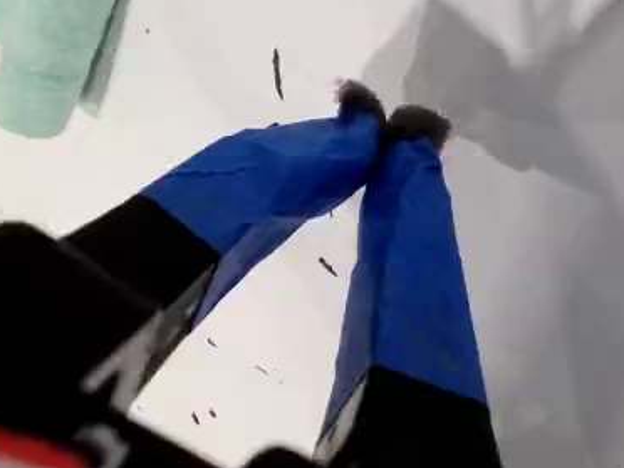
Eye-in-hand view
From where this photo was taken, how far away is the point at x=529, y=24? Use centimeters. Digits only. 14.8
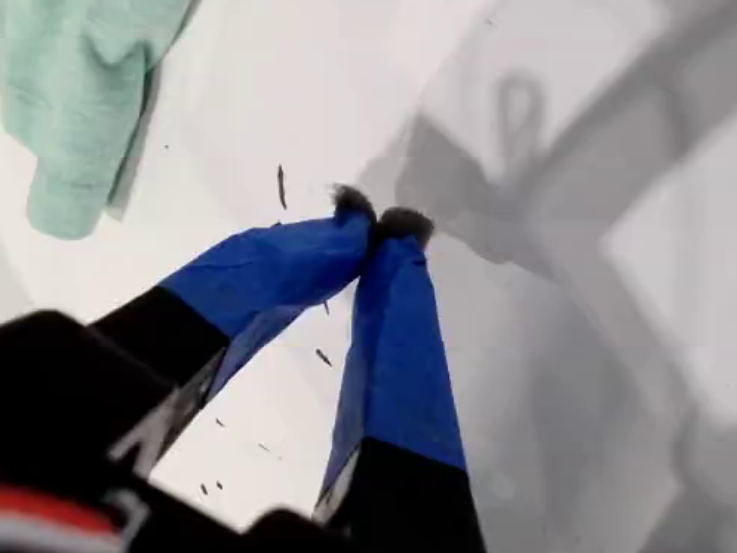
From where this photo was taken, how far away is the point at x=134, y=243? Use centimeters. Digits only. 24.6
